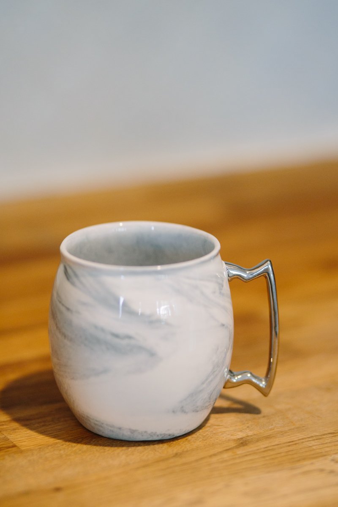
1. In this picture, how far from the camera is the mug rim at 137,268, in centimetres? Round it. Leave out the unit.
42
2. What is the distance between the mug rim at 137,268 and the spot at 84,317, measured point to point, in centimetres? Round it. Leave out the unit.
4
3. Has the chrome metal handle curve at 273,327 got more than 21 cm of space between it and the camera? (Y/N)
Y
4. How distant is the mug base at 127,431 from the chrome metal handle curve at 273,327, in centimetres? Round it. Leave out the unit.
10
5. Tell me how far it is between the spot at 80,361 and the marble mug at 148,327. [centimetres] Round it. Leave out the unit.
4
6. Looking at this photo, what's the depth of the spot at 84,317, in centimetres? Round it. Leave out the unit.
43
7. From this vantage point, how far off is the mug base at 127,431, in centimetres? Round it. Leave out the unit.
45
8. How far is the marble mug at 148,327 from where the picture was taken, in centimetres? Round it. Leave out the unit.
42
